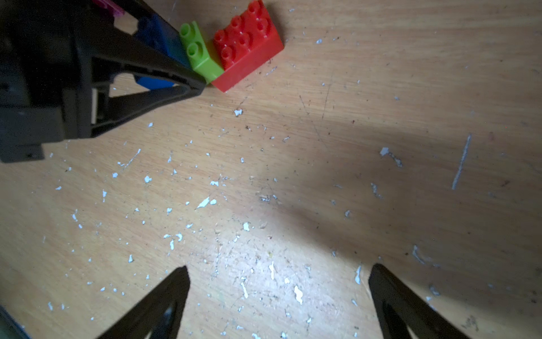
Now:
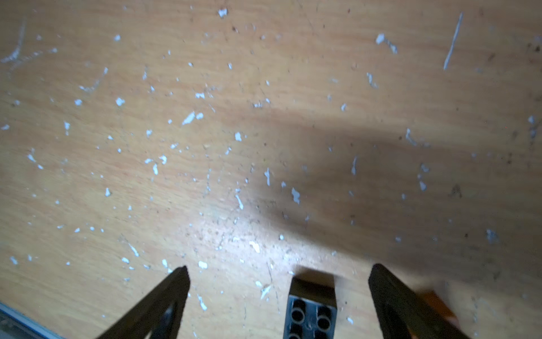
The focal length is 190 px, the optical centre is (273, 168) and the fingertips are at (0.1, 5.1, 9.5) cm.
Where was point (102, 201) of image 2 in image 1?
[125, 266]
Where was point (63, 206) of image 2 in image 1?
[93, 265]
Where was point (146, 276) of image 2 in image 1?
out of view
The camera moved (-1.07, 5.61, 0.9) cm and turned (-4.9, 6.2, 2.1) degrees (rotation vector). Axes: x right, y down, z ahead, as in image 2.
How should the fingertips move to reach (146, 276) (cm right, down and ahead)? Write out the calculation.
In image 1: out of view, so can't triangulate
Depth by eye ≈ 17.1 cm
Right of the camera ≈ -11.5 cm
Down from the camera ≈ 9.1 cm
From the fingertips = (right, down, depth) - fingertips = (-11.5, 9.1, 17.1) - (0.1, 5.1, 9.5) = (-11.6, 4.0, 7.6) cm
Between the fingers? no
